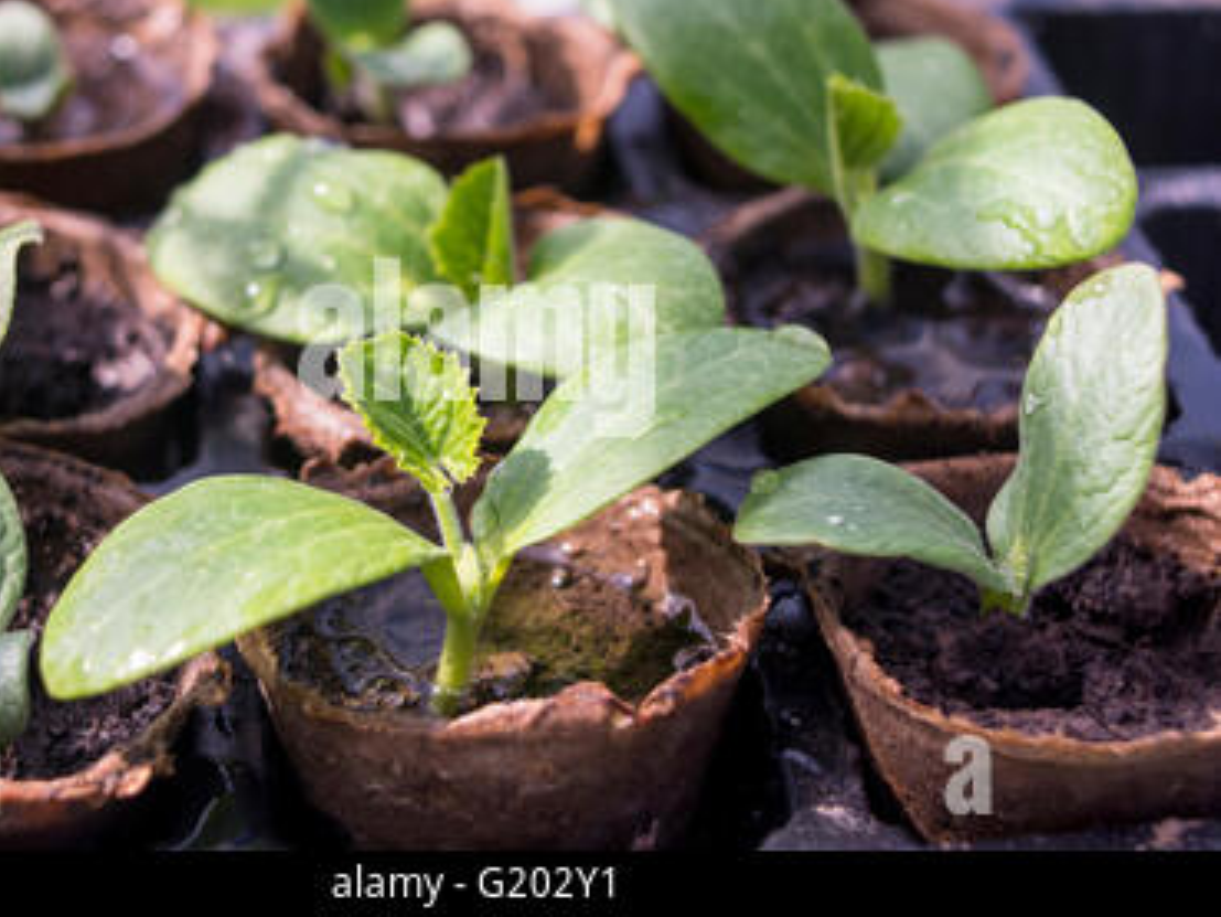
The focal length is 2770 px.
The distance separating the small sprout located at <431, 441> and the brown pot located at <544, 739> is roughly 41 millimeters.
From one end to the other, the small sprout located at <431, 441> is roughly 100 millimeters.
